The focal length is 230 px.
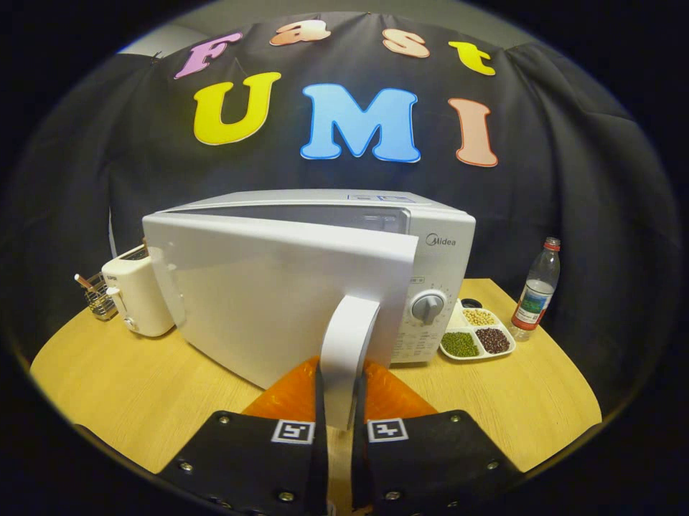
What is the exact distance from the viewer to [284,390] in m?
0.09

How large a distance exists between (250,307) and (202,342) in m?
0.17

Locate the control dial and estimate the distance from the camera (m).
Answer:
(428, 307), 0.234 m

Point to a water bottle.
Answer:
(538, 287)

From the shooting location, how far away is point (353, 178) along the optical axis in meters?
0.64

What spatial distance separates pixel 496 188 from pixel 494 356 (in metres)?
0.58

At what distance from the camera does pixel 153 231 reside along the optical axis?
0.20 m

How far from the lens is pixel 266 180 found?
0.64 meters

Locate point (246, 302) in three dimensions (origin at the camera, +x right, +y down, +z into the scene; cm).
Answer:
(-7.2, 3.7, 16.1)

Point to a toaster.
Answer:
(136,295)

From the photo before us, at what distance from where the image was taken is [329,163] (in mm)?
623

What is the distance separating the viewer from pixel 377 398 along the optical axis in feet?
0.29

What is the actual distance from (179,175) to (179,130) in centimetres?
19.5

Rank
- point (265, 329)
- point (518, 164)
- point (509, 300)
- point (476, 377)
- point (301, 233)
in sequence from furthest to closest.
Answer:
1. point (518, 164)
2. point (509, 300)
3. point (476, 377)
4. point (265, 329)
5. point (301, 233)

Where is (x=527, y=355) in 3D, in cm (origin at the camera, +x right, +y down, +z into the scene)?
(32.2, 19.1, 28.2)

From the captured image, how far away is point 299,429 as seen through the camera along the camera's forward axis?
2.37 inches

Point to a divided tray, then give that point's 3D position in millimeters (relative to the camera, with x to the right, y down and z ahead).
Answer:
[476, 335], at (229, 152, 341)

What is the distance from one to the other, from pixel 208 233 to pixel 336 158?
1.844ft

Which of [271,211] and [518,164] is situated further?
[518,164]

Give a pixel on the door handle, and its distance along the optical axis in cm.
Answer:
[347,351], 10.7 cm

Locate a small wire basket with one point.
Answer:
(99, 297)

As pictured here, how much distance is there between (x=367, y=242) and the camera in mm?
115

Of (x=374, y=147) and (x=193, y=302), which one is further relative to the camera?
(x=374, y=147)
